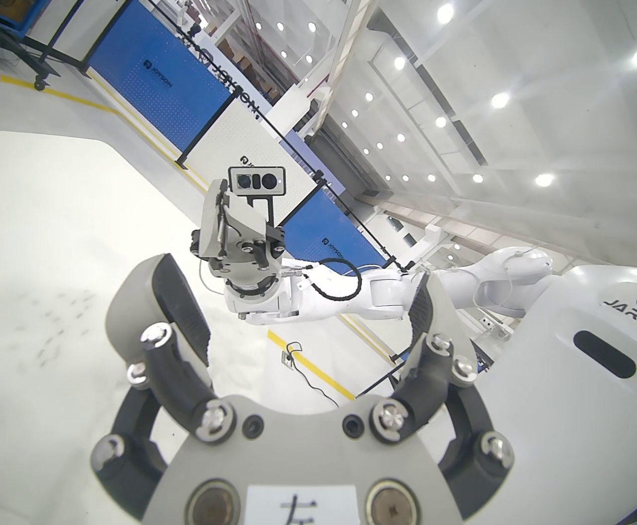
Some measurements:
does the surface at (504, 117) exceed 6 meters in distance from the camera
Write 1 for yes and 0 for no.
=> 0
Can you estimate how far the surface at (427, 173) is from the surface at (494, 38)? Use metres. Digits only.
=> 3.28
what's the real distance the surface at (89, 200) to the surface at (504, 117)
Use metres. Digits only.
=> 5.18
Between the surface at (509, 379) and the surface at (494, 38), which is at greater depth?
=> surface at (494, 38)
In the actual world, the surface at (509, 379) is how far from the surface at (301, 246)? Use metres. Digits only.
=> 2.94
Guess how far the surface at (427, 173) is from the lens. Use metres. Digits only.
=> 5.97
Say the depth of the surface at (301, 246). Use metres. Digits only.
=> 3.22
